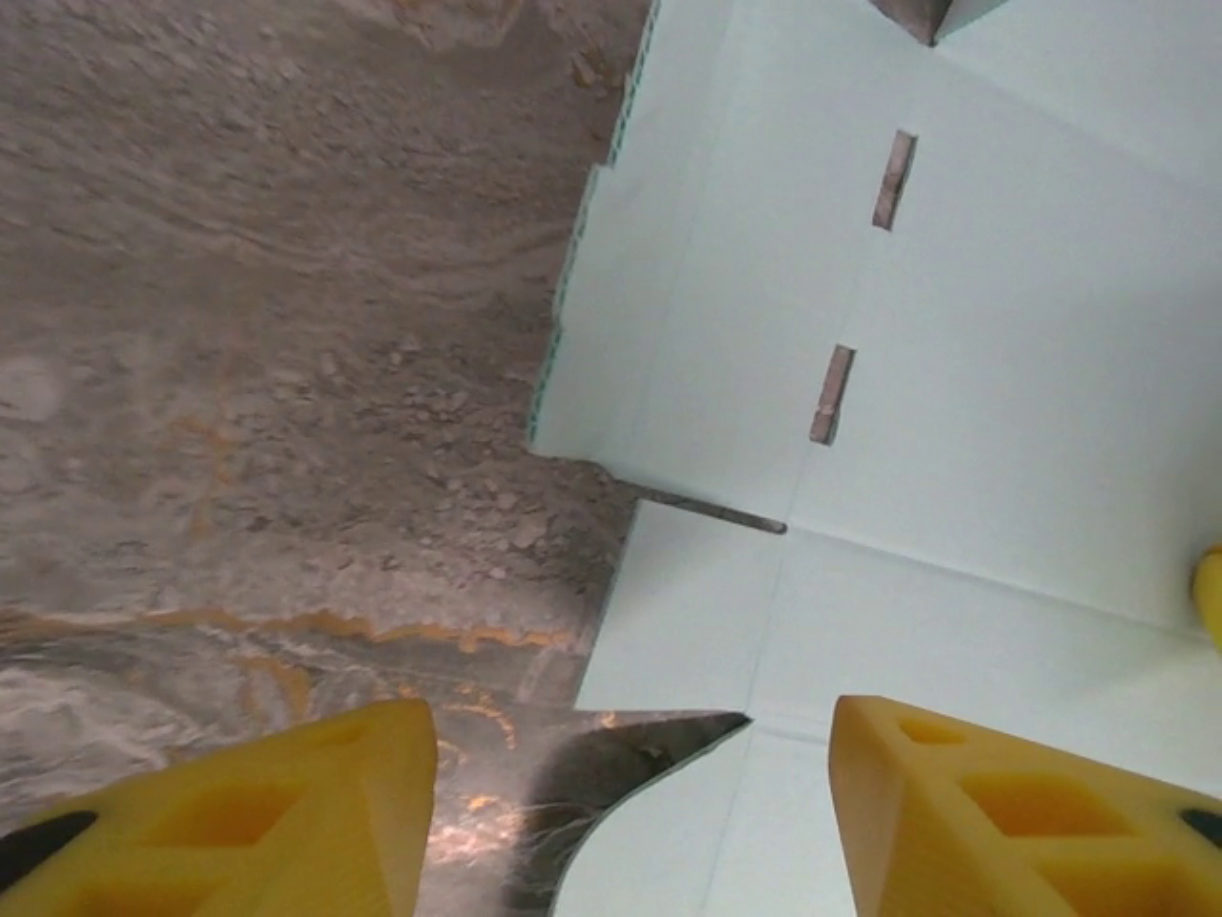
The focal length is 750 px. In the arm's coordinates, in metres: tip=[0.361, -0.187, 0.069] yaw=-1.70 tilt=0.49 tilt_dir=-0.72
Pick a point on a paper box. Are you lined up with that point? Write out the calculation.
Paper box: at (917, 384)
Where the gripper would land: (554, 634)
Error right in the picture: about 0.078 m
Error up in the picture: about 0.047 m
Picture right, in the arm's axes = (cos(yaw), sin(yaw)) = (cos(-1.70), sin(-1.70)) = (-0.129, -0.992)
Picture up, in the arm's axes = (-sin(yaw), cos(yaw)) = (0.992, -0.129)
Move = error right * picture right + error up * picture up = 0.078 * (-0.129, -0.992) + 0.047 * (0.992, -0.129) = (0.037, -0.083) m
New position = tip + move = (0.361, -0.187) + (0.037, -0.083) = (0.398, -0.270) m
Length of the move = sqrt(0.037^2 + (-0.083)^2) = 0.091 m
Lined up (within 0.02 m)? 0.091 >= 0.02, so no
